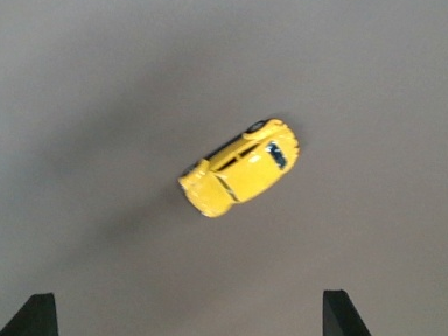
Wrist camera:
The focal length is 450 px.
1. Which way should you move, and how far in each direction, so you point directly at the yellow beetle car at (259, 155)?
right by 1.7 inches and up by 0.6 inches
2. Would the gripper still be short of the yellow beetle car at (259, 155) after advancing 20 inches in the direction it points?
no
